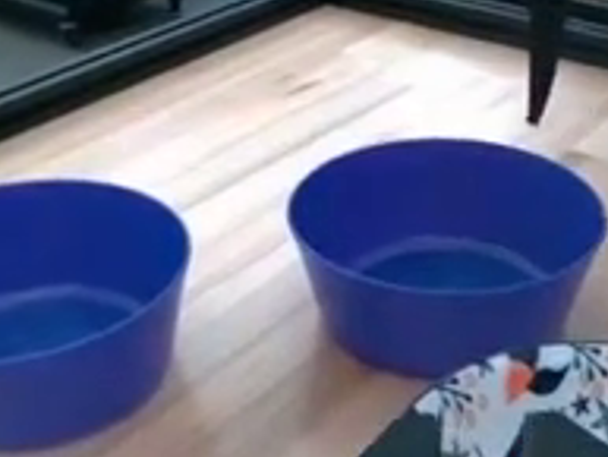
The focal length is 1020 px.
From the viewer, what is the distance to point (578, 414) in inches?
11.40

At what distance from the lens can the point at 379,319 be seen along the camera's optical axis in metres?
0.350

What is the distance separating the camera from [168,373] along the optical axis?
37.5 centimetres

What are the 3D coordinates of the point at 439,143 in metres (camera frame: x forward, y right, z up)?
(0.430, 0.058, 0.035)

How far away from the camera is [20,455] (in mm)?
341

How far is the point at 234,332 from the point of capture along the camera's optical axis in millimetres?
395

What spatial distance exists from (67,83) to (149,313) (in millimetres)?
279

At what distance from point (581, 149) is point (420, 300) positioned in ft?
0.738

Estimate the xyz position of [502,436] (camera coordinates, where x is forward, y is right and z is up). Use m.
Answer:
(0.285, 0.057, -0.059)

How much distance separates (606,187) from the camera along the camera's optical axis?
49.0cm

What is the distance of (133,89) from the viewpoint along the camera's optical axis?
0.613 m

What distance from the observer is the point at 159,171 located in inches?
20.34

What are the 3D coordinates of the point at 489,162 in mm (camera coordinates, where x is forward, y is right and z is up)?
(426, 79, 27)

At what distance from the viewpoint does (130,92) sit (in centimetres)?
60.8

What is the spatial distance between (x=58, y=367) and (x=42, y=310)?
97 millimetres

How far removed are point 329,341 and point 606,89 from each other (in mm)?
295

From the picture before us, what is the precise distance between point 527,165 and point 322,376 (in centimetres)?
12.6
